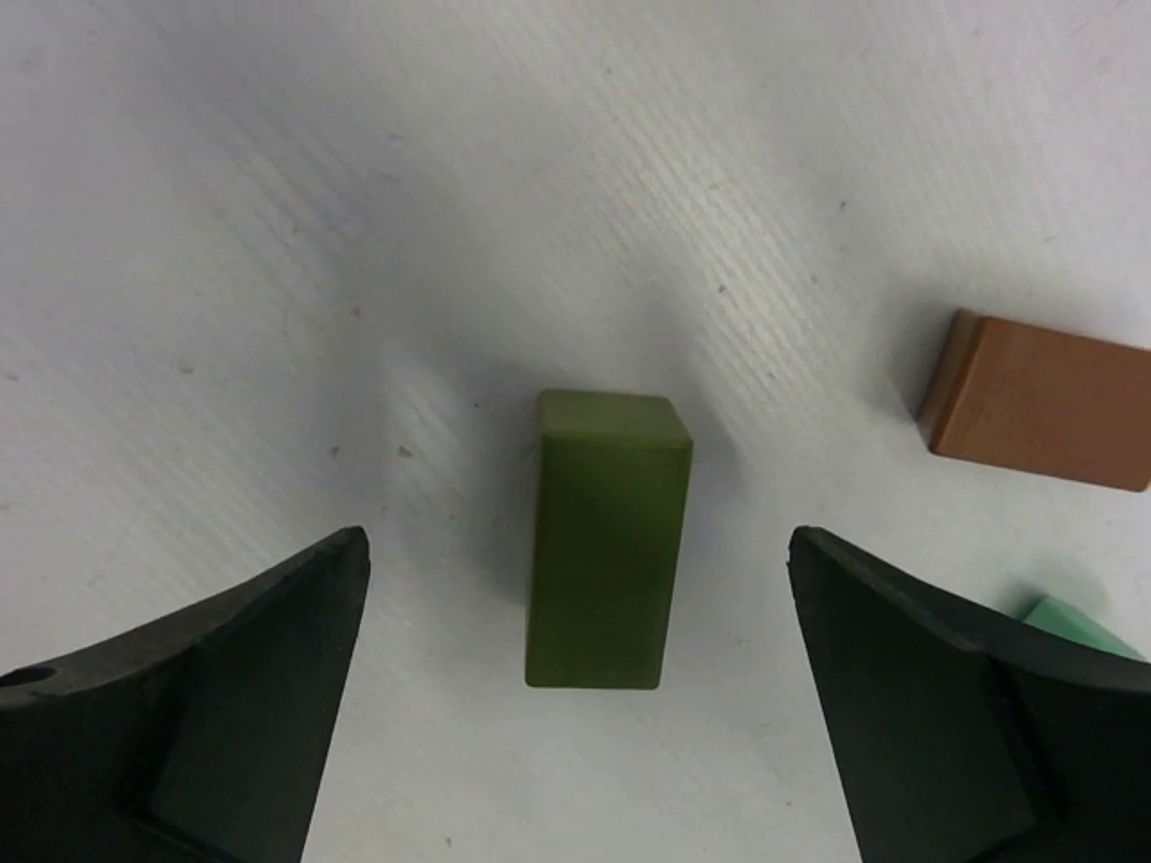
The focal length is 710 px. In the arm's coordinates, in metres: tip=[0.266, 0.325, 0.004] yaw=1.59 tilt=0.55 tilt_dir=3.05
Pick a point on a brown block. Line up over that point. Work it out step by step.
Brown block: at (1026, 396)
Going straight down, the gripper lands at: (583, 527)
Error right in the picture ≈ 0.085 m
Error up in the picture ≈ 0.030 m
Picture right, in the arm's axes = (cos(yaw), sin(yaw)) = (cos(1.59), sin(1.59)) = (-0.019, 1.000)
Picture up, in the arm's axes = (-sin(yaw), cos(yaw)) = (-1.000, -0.019)
Move = error right × picture right + error up × picture up = 0.085 × (-0.019, 1.000) + 0.030 × (-1.000, -0.019) = (-0.032, 0.084) m
New position = tip + move = (0.266, 0.325) + (-0.032, 0.084) = (0.234, 0.409) m
Length of the move = √((-0.032)² + 0.084²) = 0.090 m
Lined up before the move (within 0.02 m)? 0.090 ≥ 0.02, so no
